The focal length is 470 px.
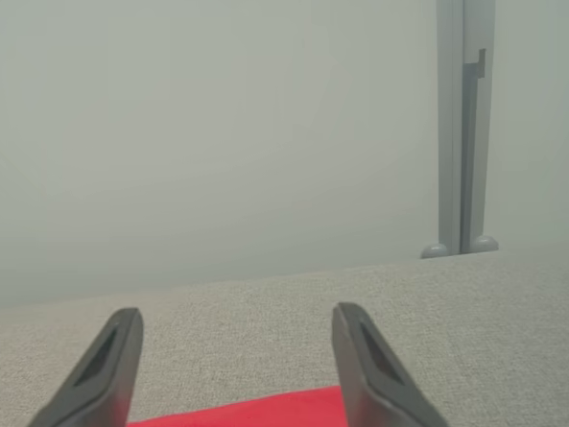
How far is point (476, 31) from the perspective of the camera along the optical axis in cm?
64.9

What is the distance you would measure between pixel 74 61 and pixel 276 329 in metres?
0.525

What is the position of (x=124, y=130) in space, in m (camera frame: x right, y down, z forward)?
(-0.238, -0.123, 0.698)

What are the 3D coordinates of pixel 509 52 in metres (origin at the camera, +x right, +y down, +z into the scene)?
(0.278, -0.199, 0.653)

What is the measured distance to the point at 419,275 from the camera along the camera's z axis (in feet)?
1.333

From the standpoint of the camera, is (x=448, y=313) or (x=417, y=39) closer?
(x=448, y=313)

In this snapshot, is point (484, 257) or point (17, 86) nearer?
point (484, 257)

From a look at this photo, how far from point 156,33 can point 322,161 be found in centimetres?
28.6

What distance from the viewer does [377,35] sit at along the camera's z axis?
65.3 centimetres

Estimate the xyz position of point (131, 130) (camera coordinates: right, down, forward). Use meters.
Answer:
(-0.226, -0.121, 0.699)

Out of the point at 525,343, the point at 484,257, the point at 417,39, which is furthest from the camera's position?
the point at 417,39

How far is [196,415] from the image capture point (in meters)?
0.247

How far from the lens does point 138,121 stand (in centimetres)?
69.4

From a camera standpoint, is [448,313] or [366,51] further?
[366,51]

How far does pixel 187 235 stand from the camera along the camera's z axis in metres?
0.748

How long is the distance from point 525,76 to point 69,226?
2.270 feet

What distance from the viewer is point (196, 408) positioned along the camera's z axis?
279mm

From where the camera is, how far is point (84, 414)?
75 millimetres

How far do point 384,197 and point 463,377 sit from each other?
452 millimetres

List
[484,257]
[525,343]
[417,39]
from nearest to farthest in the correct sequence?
[525,343] → [484,257] → [417,39]

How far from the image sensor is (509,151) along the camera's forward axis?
689 mm

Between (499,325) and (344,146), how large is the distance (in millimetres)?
410

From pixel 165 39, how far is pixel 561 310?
56.4 centimetres
